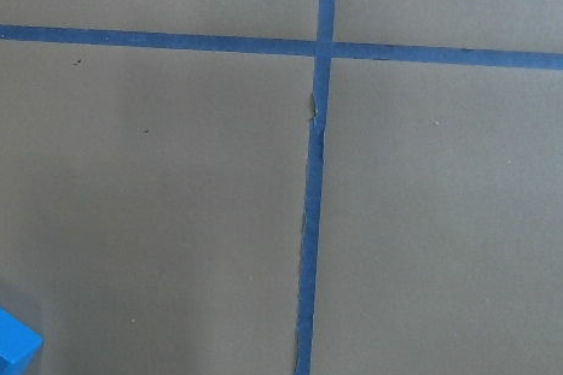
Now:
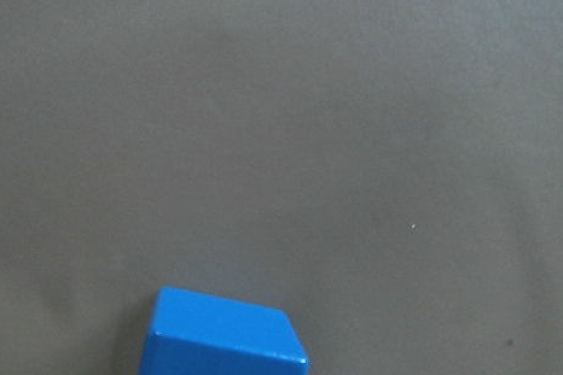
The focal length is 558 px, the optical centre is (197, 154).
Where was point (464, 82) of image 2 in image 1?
[192, 251]
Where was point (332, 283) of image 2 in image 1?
[76, 334]
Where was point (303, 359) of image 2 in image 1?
[13, 361]
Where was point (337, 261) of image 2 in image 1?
[84, 322]
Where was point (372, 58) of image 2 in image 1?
[147, 217]
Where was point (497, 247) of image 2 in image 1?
[175, 352]
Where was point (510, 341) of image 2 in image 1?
out of view
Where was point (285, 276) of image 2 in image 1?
[52, 319]
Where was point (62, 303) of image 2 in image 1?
out of view
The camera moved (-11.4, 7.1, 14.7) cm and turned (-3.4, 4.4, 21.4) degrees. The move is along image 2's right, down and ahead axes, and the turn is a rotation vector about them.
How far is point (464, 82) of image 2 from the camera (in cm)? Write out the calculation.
Match in image 1: (192, 251)
Lens distortion: small
With the camera's turn undone = (192, 251) rotated by (3.4, -4.4, -21.4) degrees = (180, 221)
Parallax in x = 180 - 464 = -284 px
Pixels from centre = 180 - 197 = -17 px
Depth = (focal length × move right - pixels from centre × move ahead) / parallax = (558 × (-11.4) - (-17) × 14.7) / (-284) = (-6361.2 - (-249.9)) / (-284) = -6111.3 / (-284) = 21.5 cm
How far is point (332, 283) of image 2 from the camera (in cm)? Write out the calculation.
Match in image 1: (76, 334)
Lens distortion: small
With the camera's turn undone = (76, 334) rotated by (3.4, -4.4, -21.4) degrees = (102, 340)
Parallax in x = 102 - 332 = -230 px
Pixels from centre = 102 - 197 = -95 px
Depth = (focal length × move right - pixels from centre × move ahead) / parallax = (558 × (-11.4) - (-95) × 14.7) / (-230) = (-6361.2 - (-1396.5)) / (-230) = -4964.7 / (-230) = 21.6 cm
